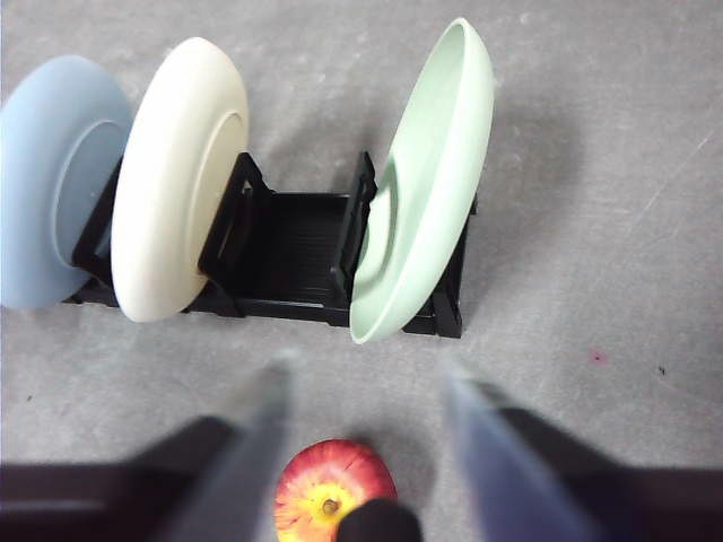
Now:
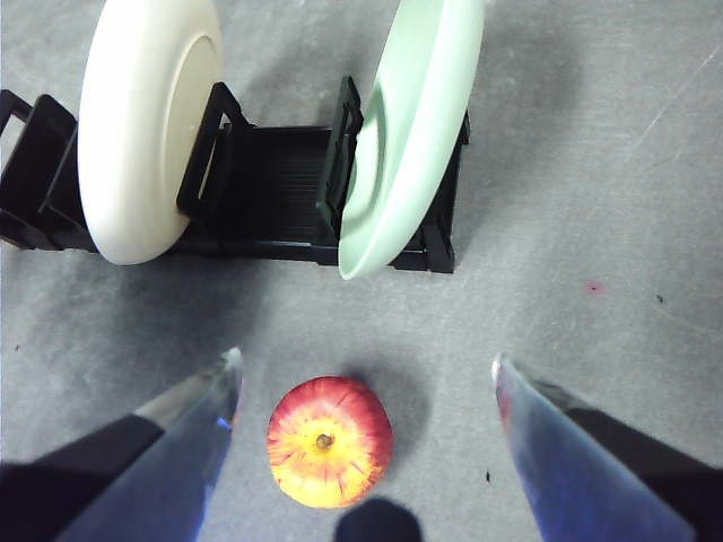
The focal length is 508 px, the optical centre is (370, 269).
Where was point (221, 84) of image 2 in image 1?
[246, 154]
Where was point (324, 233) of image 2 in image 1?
[337, 295]
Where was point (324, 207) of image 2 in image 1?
[338, 271]
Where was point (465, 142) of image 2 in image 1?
[473, 213]
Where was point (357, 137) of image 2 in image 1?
[370, 205]
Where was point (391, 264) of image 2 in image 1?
[402, 329]
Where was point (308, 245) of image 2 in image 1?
[321, 306]
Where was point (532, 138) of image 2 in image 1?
[536, 211]
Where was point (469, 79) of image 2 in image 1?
[478, 166]
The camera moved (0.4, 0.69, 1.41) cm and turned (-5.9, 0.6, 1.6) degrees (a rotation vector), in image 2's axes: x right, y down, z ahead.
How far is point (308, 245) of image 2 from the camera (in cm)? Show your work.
In image 1: (321, 306)
Lens distortion: small
Without the rotation = (321, 306) rotated by (5.9, -0.6, -1.6) degrees = (316, 255)
Shift in y = 255 - 245 = 10 px
Pixels from centre = 255 - 269 = -14 px
Depth = (focal length * move down - pixels from centre * move ahead) / shift = (508 * 0.69 - (-14) * 1.41) / 10 = (350.52 - (-19.74)) / 10 = 370.26 / 10 = 37.0 cm
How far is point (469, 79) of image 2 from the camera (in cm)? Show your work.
In image 1: (478, 166)
Lens distortion: small
Without the rotation = (478, 166) rotated by (5.9, -0.6, -1.6) degrees = (472, 107)
Shift in y = 107 - 79 = 28 px
Pixels from centre = 107 - 269 = -162 px
Depth = (focal length * move down - pixels from centre * move ahead) / shift = (508 * 0.69 - (-162) * 1.41) / 28 = (350.52 - (-228.42)) / 28 = 578.94 / 28 = 20.7 cm
